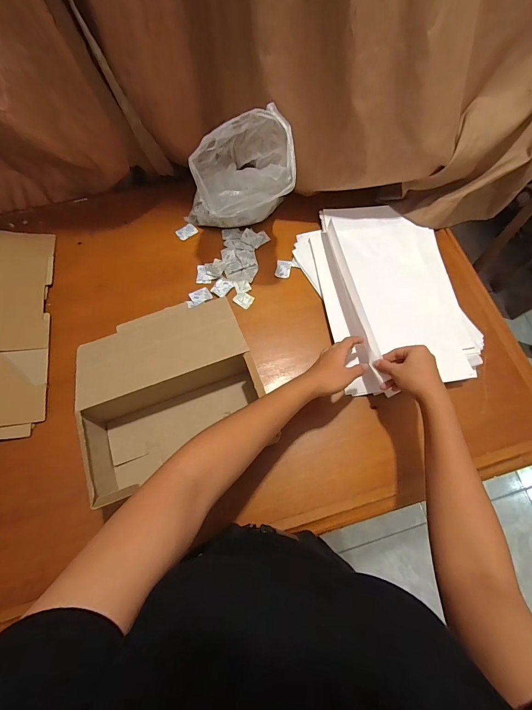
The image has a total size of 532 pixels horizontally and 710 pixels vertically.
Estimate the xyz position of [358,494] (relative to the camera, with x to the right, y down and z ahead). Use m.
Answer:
(0.150, 0.224, 0.531)

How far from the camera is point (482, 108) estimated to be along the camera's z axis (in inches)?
23.02

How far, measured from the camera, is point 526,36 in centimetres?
52.6

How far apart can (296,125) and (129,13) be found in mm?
270

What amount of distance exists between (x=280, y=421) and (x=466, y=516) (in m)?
0.225

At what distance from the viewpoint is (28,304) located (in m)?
0.737

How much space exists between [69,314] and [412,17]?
2.344 feet

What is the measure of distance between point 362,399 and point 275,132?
0.437 m

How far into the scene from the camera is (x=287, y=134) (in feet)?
1.492

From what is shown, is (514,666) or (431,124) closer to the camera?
(514,666)

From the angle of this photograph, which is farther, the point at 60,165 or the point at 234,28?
the point at 60,165

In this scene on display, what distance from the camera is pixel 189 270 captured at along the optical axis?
0.691 metres

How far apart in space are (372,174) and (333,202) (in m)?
0.125

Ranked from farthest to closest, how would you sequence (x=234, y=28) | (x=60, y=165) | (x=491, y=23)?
(x=60, y=165)
(x=491, y=23)
(x=234, y=28)

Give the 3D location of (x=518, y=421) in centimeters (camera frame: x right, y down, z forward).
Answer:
(43.6, 11.4, 57.0)

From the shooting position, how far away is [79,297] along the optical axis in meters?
0.659

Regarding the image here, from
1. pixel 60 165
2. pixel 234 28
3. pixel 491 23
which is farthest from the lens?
pixel 60 165

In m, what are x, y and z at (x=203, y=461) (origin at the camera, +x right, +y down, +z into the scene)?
(-0.061, 0.104, 0.321)

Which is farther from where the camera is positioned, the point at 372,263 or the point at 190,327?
the point at 372,263

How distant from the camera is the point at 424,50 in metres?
0.454

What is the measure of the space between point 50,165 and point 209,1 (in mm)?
469

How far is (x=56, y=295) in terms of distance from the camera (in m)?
0.653

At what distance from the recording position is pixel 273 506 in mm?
530
